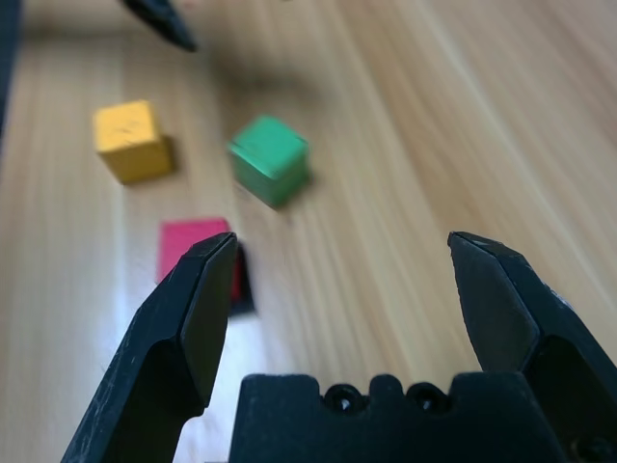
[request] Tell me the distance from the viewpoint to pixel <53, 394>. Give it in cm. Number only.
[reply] 20.9
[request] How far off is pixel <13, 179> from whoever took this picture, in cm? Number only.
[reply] 27.6
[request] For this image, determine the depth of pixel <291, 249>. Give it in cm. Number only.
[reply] 25.7
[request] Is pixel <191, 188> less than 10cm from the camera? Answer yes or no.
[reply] no
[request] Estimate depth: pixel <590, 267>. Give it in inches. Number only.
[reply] 9.9
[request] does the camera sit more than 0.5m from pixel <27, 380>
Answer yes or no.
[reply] no
